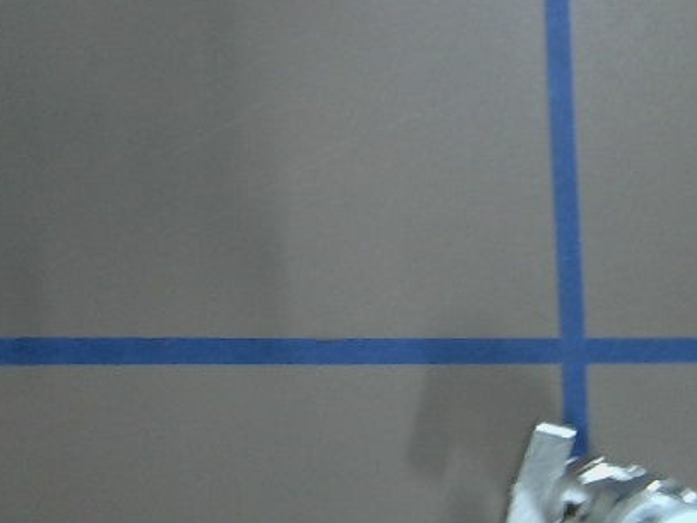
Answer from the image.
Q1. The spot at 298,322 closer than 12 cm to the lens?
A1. Nope

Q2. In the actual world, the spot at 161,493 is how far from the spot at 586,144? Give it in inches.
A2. 8.3 in

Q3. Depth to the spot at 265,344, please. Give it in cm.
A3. 29.8 cm

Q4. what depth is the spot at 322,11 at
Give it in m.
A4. 0.309 m

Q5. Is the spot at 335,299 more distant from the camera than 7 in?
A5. Yep

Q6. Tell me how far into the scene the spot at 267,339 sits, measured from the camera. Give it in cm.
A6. 29.8 cm

